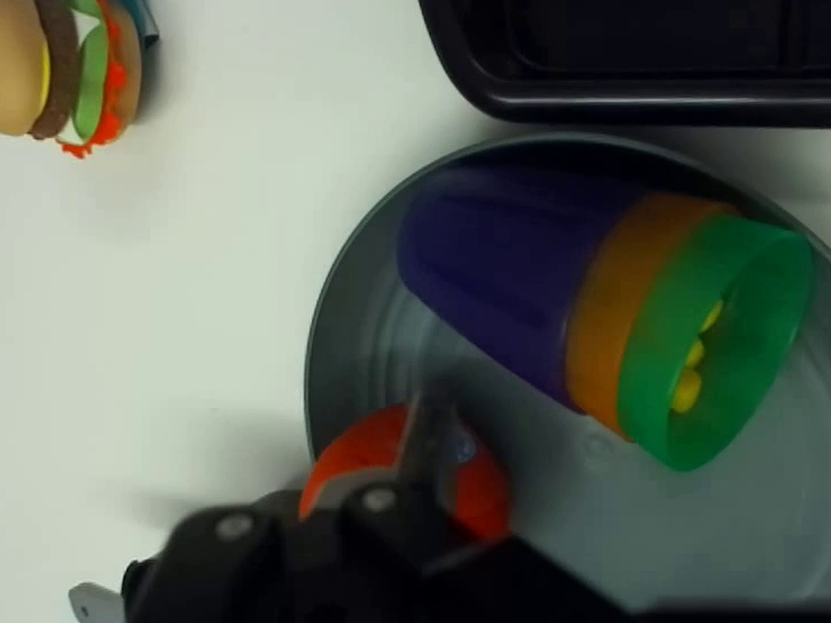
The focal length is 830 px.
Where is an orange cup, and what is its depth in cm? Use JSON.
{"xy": [650, 233], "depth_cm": 23.6}
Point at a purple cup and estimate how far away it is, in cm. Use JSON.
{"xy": [504, 225], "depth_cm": 26.1}
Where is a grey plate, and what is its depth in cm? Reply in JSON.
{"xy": [786, 525], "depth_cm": 29.4}
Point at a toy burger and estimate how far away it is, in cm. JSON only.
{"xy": [46, 41], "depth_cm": 35.5}
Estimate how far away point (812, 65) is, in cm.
25.6
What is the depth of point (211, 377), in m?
0.45
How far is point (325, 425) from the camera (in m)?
0.37
